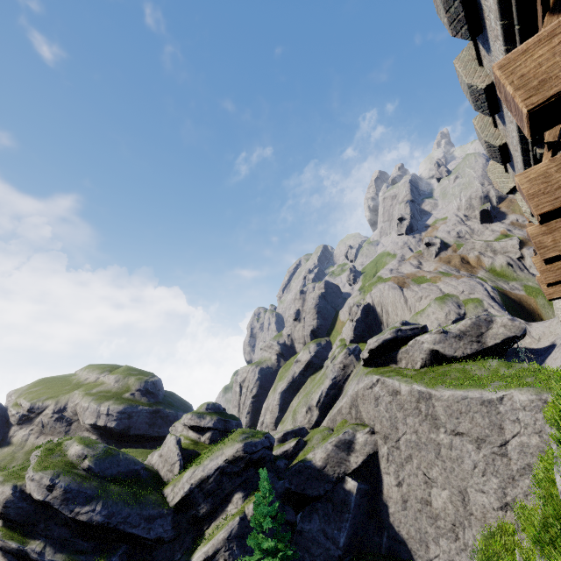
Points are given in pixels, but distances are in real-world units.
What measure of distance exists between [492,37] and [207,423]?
43.7m

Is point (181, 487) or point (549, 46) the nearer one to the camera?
point (549, 46)

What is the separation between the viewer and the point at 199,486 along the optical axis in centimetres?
2856

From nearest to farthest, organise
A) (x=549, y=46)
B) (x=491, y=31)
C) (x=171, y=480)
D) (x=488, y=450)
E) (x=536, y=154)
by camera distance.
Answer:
1. (x=549, y=46)
2. (x=491, y=31)
3. (x=536, y=154)
4. (x=488, y=450)
5. (x=171, y=480)

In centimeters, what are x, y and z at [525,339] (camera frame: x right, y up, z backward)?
(3477, -840, -3981)

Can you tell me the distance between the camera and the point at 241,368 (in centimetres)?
7619

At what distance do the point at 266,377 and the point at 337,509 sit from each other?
142 ft

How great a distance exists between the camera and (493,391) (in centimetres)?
2353

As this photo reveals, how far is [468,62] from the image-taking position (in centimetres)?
881

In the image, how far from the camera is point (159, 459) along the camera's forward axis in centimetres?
3456

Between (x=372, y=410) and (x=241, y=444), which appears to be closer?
(x=241, y=444)

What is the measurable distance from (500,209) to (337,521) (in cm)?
8809

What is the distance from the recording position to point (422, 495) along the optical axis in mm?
28516

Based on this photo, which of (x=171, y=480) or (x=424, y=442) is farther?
(x=171, y=480)

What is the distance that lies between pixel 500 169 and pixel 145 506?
38968mm

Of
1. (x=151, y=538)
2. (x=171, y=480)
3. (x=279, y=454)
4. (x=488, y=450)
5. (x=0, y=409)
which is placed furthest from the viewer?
(x=0, y=409)

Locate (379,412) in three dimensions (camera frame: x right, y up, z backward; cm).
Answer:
(1182, -1567, -3331)

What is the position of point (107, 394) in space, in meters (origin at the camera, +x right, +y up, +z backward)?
(-33.66, -22.07, -54.53)

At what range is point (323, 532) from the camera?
3069 centimetres

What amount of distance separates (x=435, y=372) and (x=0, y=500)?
4532 cm

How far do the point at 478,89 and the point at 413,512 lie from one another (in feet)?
122

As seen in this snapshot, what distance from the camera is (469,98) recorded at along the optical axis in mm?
9461

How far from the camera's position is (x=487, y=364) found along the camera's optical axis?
30234 millimetres
